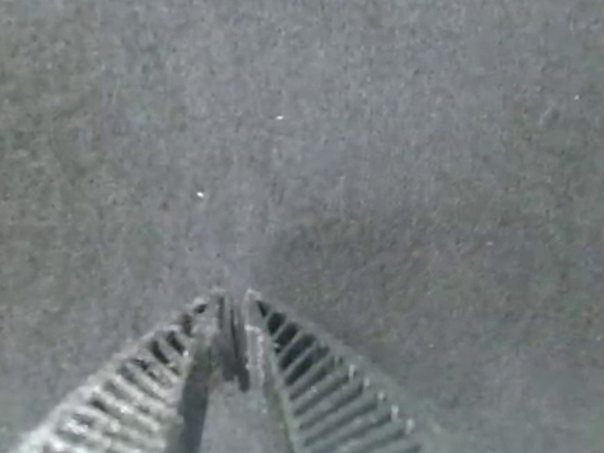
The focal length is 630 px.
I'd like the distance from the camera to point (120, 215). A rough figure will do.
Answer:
Approx. 143 millimeters
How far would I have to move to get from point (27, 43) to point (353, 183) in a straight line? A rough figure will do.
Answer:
Approx. 80 millimeters
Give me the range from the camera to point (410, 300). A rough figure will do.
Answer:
Approx. 148 millimeters
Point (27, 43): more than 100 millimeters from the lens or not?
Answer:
Yes
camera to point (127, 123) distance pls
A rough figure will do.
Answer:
Approx. 142 millimeters
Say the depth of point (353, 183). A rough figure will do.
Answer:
Approx. 145 millimeters
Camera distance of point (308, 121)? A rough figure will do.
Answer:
Approx. 143 millimeters
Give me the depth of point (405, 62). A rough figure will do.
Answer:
Approx. 143 millimeters
